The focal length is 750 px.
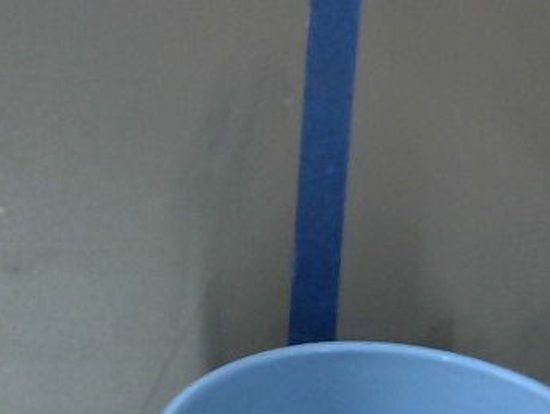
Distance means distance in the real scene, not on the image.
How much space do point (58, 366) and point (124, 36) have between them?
71mm

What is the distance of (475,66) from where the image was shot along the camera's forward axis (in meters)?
0.149

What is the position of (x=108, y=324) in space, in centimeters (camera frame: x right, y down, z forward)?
(-3.5, 2.5, 16.1)

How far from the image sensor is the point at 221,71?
0.152 m

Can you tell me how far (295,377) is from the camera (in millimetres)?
136

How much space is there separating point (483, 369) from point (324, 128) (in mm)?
57

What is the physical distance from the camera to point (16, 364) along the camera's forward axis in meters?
0.163

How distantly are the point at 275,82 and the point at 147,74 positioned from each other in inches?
1.02

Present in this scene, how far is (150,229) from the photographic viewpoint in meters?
0.158

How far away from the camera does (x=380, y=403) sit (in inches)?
5.30

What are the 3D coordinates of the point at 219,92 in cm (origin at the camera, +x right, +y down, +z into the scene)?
(-1.1, -2.3, 15.3)

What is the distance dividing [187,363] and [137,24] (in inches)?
2.80

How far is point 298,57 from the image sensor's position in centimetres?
15.1

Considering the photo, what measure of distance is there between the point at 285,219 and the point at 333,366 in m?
0.033

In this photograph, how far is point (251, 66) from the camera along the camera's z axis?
0.497ft

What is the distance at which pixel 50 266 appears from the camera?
0.524ft

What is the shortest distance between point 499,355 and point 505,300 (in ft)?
0.040

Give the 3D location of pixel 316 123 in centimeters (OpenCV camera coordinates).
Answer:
(0.8, -1.7, 15.3)
